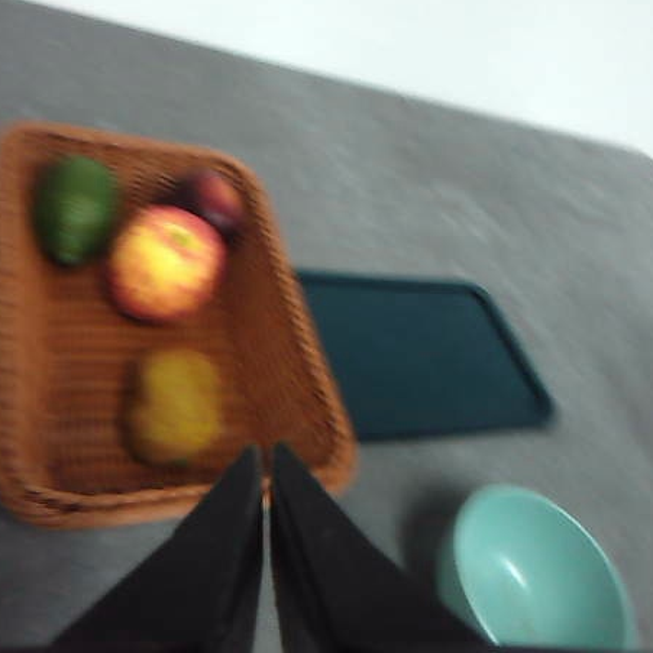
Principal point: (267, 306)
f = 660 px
I'm trying to figure out where the golden fruit is compared to the tips of the gripper fingers. Can you give me x, y, z in millimetres? The axes follow the camera: x right, y down, z forward.
Answer: (-50, 24, 237)
